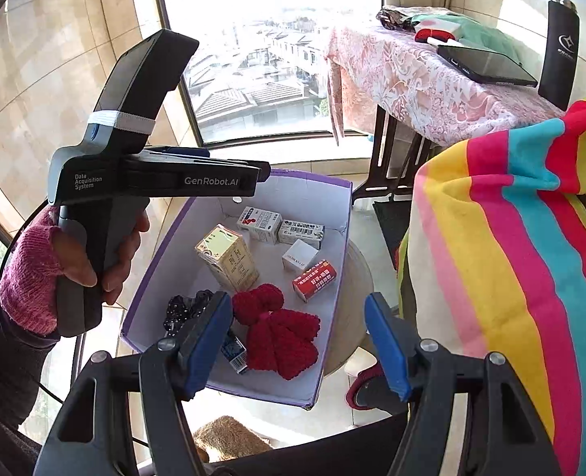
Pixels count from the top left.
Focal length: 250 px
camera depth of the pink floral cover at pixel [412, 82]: 27.7 centimeters
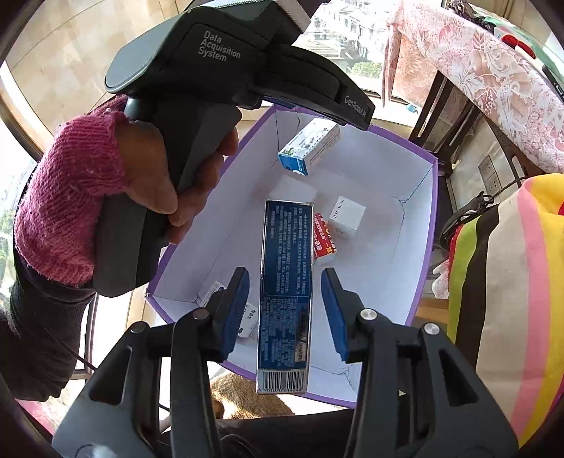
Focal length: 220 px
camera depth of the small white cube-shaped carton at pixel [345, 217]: 27.4 centimeters
